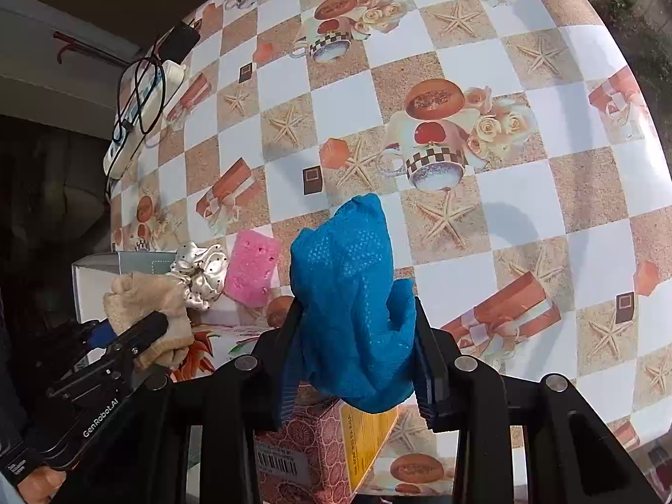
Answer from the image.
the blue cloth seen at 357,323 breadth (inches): 1.4
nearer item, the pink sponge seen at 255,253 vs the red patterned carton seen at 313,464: red patterned carton
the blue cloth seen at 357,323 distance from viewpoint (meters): 0.088
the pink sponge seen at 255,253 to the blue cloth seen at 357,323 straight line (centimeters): 21.6
